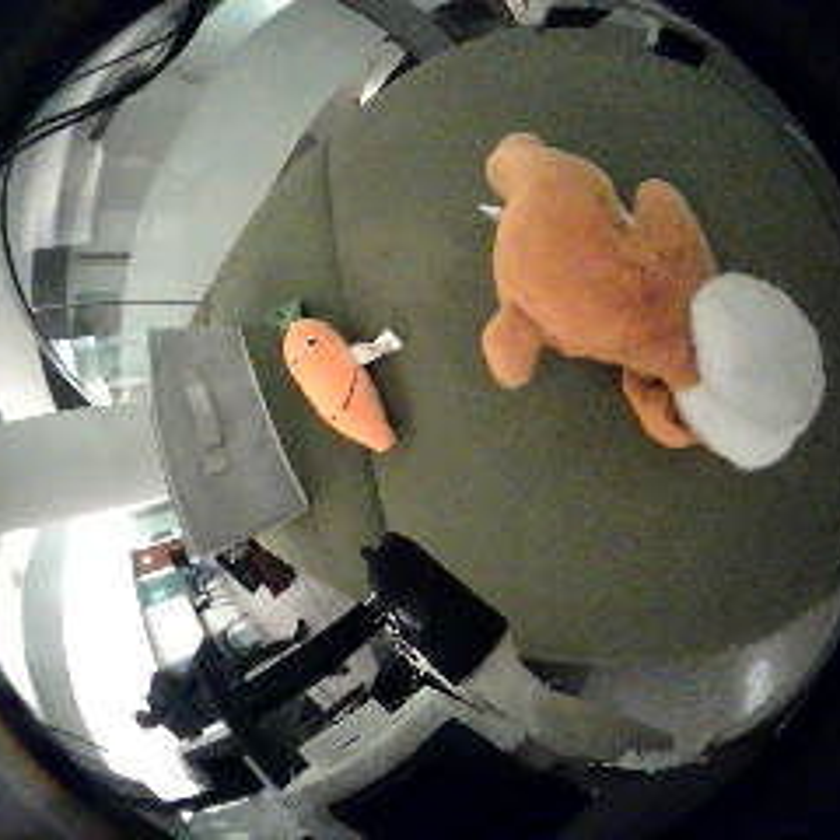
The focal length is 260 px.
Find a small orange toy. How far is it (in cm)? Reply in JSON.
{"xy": [323, 365], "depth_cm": 22.3}
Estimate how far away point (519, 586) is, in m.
0.199
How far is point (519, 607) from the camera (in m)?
0.201
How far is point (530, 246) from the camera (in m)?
0.079
